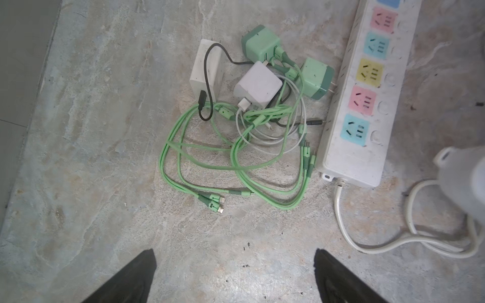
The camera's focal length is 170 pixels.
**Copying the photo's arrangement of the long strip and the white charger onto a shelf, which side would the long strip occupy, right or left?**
right

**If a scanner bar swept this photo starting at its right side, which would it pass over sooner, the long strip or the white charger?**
the long strip

